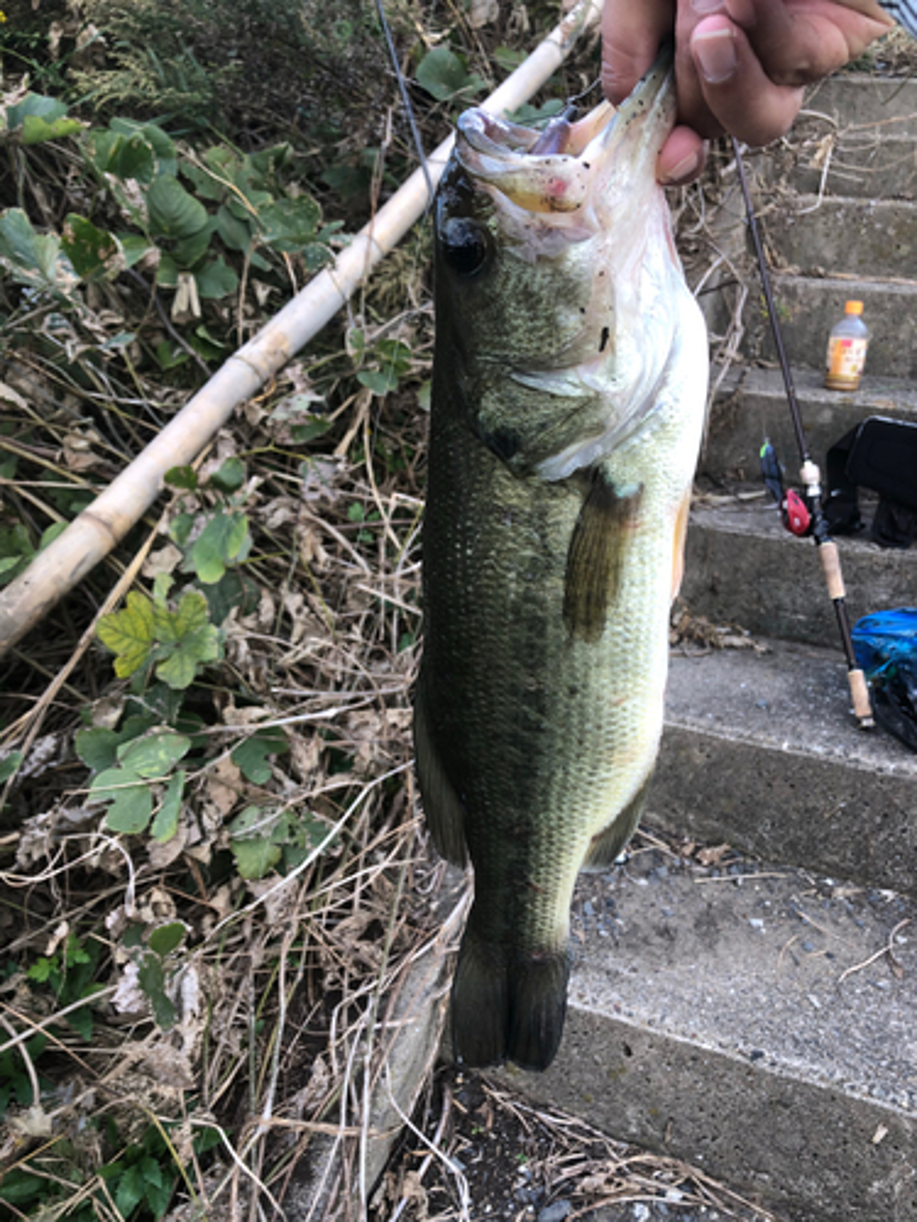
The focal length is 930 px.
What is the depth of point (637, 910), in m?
1.183
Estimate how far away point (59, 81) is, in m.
1.408
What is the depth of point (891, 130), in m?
2.009
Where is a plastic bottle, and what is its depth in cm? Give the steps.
Location: (847, 350)
Edge pixels: (839, 389), (857, 301)
Size in the image = sqrt((857 - 839)^2 + (389 - 301)^2) = 90 px
Physical size ≈ 15.5 cm
Depth = focal length * physical size / size in the image = 930 * 15.5 / 90 = 160.2 cm
